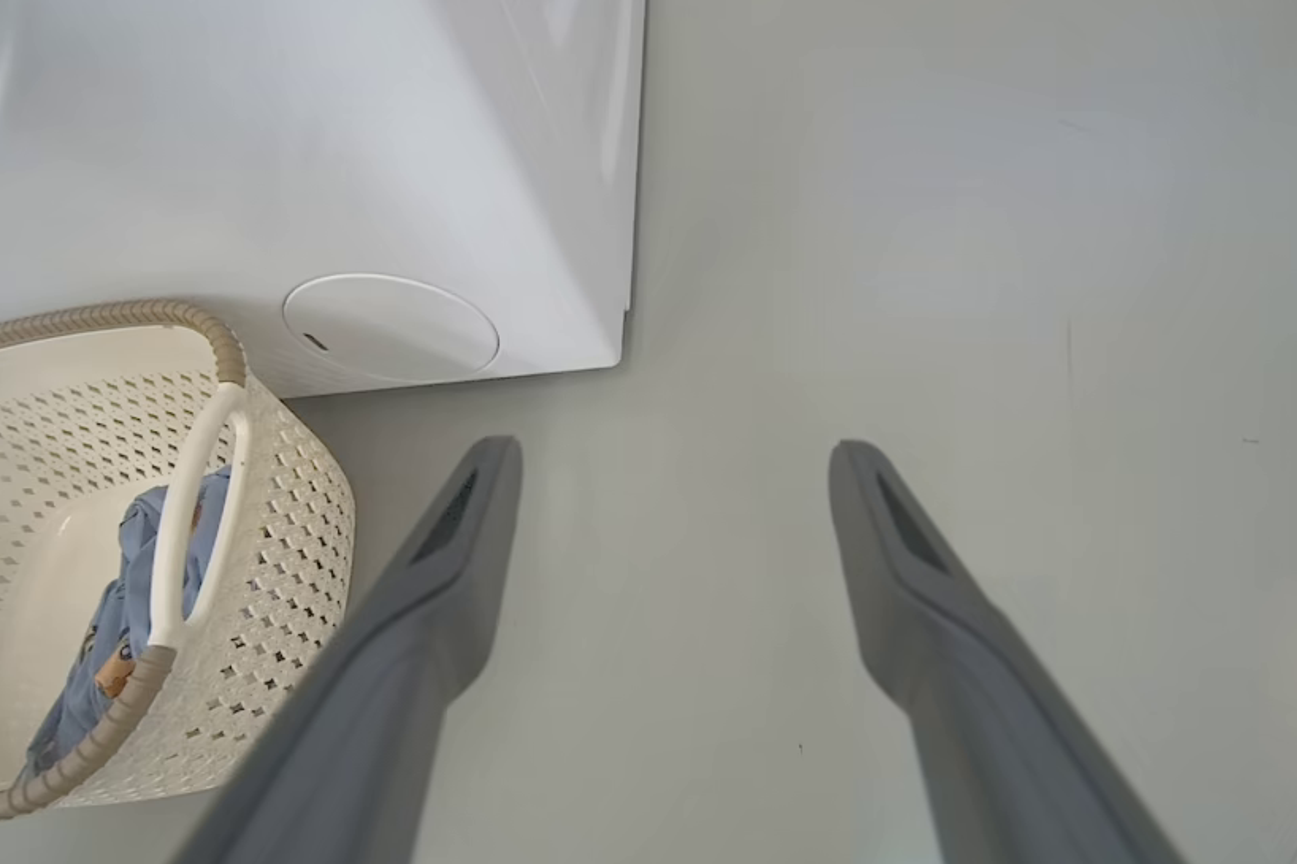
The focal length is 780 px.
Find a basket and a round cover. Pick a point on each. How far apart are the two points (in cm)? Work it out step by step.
Basket: at (3, 340), depth ≈ 38.3 cm
Round cover: at (387, 328), depth ≈ 39.1 cm
Difference across the image ≈ 19.5 cm
Depth difference = 39.1 - 38.3 = 0.8 cm
Straight-line distance = sqrt(difference across the image^2 + depth difference^2) = sqrt(19.5^2 + 0.8^2) = 19.5 cm
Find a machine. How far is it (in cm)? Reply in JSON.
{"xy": [271, 83], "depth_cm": 25.6}
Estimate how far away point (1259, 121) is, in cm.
42.2
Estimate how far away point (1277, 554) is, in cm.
31.7
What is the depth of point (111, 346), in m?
0.38
